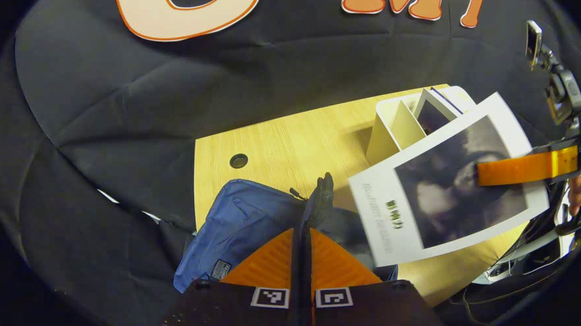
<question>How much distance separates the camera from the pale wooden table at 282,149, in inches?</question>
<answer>25.2 in</answer>
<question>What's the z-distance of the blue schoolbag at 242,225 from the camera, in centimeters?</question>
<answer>39.8 cm</answer>
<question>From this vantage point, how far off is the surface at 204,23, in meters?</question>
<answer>0.290 m</answer>
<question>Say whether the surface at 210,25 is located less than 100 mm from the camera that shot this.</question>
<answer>Nope</answer>
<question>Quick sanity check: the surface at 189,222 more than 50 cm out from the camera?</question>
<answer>Yep</answer>
